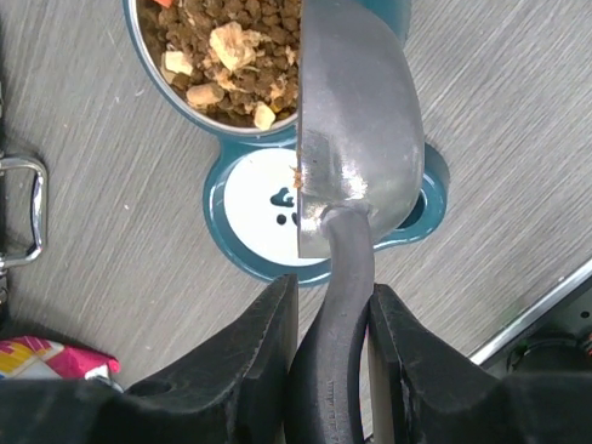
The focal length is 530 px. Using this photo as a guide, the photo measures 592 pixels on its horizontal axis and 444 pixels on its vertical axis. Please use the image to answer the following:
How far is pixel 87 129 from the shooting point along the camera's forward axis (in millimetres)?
402

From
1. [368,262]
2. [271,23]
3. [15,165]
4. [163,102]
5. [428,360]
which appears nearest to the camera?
[428,360]

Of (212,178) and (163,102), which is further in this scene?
(163,102)

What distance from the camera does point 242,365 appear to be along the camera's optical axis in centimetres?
8.7

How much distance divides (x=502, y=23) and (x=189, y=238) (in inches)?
10.75

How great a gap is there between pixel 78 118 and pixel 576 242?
14.48 inches

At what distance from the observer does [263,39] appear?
0.876 feet

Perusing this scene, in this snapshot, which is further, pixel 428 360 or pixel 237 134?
pixel 237 134

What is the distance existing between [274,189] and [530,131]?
6.77 inches

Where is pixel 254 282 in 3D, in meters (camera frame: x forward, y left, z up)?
(0.431, 0.033, -0.049)

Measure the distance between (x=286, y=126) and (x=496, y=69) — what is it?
135 mm

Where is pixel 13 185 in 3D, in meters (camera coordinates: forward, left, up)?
(0.443, 0.227, 0.030)

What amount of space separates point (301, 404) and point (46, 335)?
485 mm

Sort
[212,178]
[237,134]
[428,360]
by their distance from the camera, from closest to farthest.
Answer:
[428,360] → [237,134] → [212,178]

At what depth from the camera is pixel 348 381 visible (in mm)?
109

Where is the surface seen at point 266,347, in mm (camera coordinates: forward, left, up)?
(96, 5, -23)

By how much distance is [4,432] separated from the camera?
0.03 m

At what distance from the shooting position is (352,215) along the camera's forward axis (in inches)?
5.89

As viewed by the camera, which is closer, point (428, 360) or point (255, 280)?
point (428, 360)

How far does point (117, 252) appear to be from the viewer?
17.76 inches

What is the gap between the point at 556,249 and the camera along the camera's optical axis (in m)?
0.35

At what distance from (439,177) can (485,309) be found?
0.13 m

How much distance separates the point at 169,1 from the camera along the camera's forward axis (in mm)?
287
